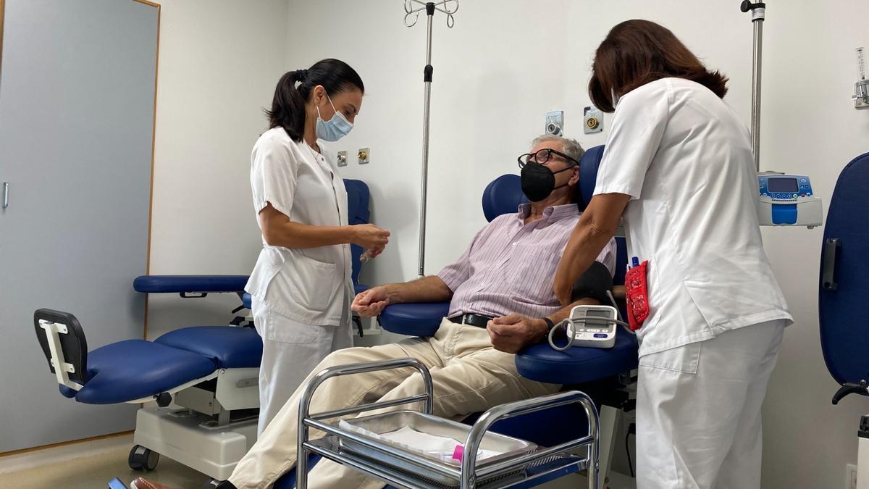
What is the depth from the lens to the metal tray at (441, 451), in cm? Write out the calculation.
Edges: (338, 422), (536, 449)
True size across the view ≈ 37.4 cm
Size in the image = √((536 − 338)² + (449 − 422)²) = 200 px
Focal length ≈ 640 px
Depth = focal length × true size ÷ size in the image = 640 × 37.4 ÷ 200 = 119.7 cm
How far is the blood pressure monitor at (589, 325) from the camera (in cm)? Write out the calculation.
Edges: (553, 327), (623, 323)
True size across the view ≈ 15.4 cm
Size in the image = √((623 − 553)² + (327 − 323)²) = 70 px
Depth = focal length × true size ÷ size in the image = 640 × 15.4 ÷ 70 = 140.8 cm
